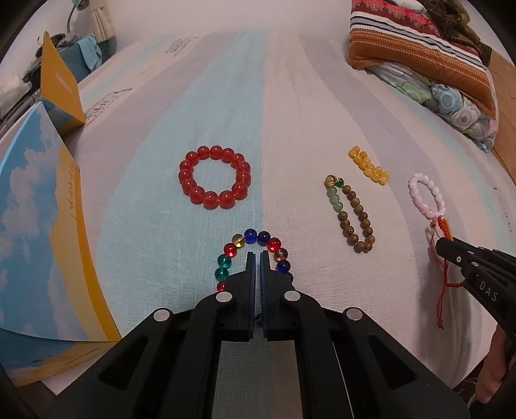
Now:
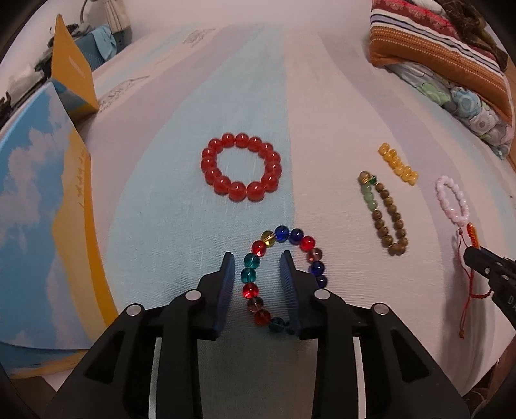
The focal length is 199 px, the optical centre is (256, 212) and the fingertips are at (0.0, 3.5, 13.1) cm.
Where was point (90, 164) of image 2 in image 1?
[79, 177]
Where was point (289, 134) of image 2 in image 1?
[261, 142]
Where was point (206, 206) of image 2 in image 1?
[183, 213]
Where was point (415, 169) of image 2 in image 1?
[385, 169]
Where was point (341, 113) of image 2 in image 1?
[314, 119]
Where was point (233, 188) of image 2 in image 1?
[207, 197]
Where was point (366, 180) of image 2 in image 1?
[332, 184]
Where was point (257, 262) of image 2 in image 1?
[229, 262]
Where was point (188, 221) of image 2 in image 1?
[168, 227]
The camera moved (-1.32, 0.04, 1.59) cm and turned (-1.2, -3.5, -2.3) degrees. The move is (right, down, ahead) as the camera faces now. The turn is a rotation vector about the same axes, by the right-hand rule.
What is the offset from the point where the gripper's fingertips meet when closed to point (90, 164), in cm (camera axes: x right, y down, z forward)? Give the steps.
Match in image 1: (79, 177)
Lens distortion: too large to triangulate
Estimated depth ≈ 17.0 cm
Right of the camera ≈ -19.8 cm
Down from the camera ≈ -5.7 cm
Offset = (right, down, depth) - fingertips = (-19.8, -5.7, 17.0) - (0.0, 3.5, 13.1) = (-19.8, -9.2, 3.9) cm
Is that point where the fingertips would close? no
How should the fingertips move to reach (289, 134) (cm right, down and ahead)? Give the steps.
Match in image 1: (261, 142)
Lens distortion: too large to triangulate
Estimated depth ≈ 19.2 cm
Right of the camera ≈ 3.4 cm
Down from the camera ≈ -8.0 cm
Offset = (right, down, depth) - fingertips = (3.4, -8.0, 19.2) - (0.0, 3.5, 13.1) = (3.4, -11.5, 6.1) cm
Is that point where the fingertips would close? no
